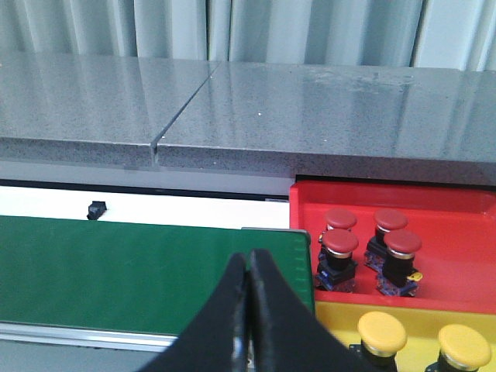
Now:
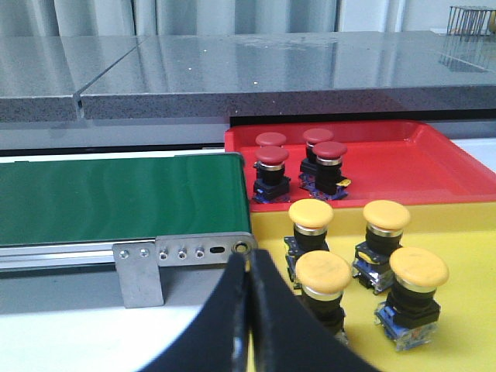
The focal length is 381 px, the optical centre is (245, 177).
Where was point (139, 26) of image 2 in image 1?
[212, 48]
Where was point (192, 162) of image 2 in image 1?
[260, 239]
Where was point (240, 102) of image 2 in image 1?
[308, 162]
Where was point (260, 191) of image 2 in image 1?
[324, 273]
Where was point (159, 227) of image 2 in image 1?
hidden
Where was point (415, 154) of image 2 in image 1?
[492, 233]
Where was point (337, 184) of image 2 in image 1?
[407, 278]
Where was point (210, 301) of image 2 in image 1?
on the gripper
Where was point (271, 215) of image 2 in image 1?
[335, 306]
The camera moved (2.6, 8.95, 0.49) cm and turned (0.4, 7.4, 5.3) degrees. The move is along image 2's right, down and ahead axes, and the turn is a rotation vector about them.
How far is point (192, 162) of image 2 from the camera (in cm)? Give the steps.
Match in image 1: (260, 239)
Lens distortion: small
With the camera's turn undone = (260, 239) rotated by (-0.4, -7.4, -5.3) degrees = (217, 243)
Parallax in y = 243 - 162 = 81 px
Pixels from centre = 243 - 177 = 66 px
Depth = (focal length * move down - pixels from centre * move ahead) / parallax = (381 * 8.95 - 66 * 0.49) / 81 = (3409.95 - 32.34) / 81 = 3377.61 / 81 = 41.7 cm
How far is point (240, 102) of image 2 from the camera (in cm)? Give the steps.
Match in image 1: (308, 162)
Lens distortion: small
With the camera's turn undone = (308, 162) rotated by (-0.4, -7.4, -5.3) degrees = (257, 161)
Parallax in y = 161 - 102 = 59 px
Pixels from centre = 161 - 177 = -16 px
Depth = (focal length * move down - pixels from centre * move ahead) / parallax = (381 * 8.95 - (-16) * 0.49) / 59 = (3409.95 - (-7.84)) / 59 = 3417.79 / 59 = 57.9 cm
